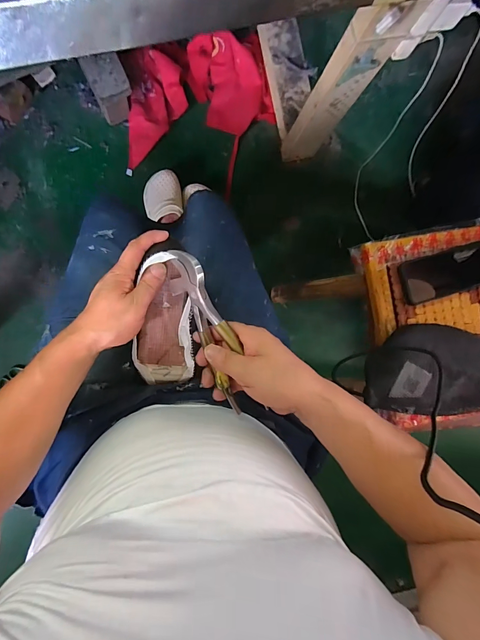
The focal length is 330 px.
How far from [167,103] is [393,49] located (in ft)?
1.861

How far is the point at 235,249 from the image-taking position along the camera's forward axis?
1.750ft

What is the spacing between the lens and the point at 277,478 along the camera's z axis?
0.318 m

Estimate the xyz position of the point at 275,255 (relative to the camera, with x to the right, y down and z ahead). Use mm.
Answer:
(92, -191, 1048)

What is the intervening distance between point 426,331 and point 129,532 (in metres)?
0.572

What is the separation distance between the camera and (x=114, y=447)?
347mm

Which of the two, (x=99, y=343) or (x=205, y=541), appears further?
(x=99, y=343)

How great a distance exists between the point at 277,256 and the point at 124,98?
23.92 inches

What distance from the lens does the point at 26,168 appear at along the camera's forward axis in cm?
87.7

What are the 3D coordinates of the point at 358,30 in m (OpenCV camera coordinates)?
(0.195, -0.502, 0.648)

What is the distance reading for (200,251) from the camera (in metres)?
0.521

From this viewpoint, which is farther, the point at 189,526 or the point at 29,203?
the point at 29,203

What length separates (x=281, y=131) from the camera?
99.3 cm

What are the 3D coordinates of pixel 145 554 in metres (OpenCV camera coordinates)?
(-0.070, 0.170, 0.216)

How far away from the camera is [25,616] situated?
0.545ft

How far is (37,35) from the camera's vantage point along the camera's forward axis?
0.329 m

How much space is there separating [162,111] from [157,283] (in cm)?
82.6

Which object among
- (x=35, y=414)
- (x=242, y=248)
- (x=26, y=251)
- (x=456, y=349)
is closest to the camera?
(x=35, y=414)

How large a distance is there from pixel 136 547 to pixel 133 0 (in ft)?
1.645

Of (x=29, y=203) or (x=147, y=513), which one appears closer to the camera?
(x=147, y=513)

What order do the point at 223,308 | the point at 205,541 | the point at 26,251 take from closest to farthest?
1. the point at 205,541
2. the point at 223,308
3. the point at 26,251

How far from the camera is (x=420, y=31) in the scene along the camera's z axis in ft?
2.219

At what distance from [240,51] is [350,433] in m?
1.053
